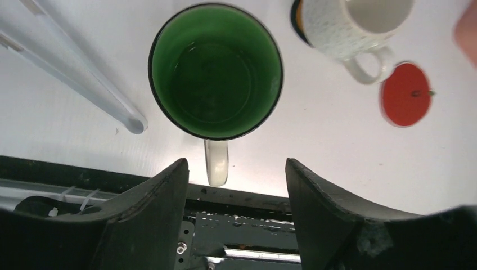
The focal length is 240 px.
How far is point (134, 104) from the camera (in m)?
0.28
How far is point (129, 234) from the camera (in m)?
0.07
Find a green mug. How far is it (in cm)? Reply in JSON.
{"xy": [216, 67], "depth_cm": 27.7}
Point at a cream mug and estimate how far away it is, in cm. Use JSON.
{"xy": [350, 26], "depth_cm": 21.6}
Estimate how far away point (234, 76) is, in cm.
28.1
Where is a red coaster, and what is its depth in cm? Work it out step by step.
Location: (406, 93)
Endpoints: (385, 116), (425, 76)
Size in pixels = √((425 − 385)² + (116 − 76)²) = 57 px
Real size ≈ 8.1 cm
Depth = focal length × real size ÷ size in pixels = 240 × 8.1 ÷ 57 = 34.1 cm
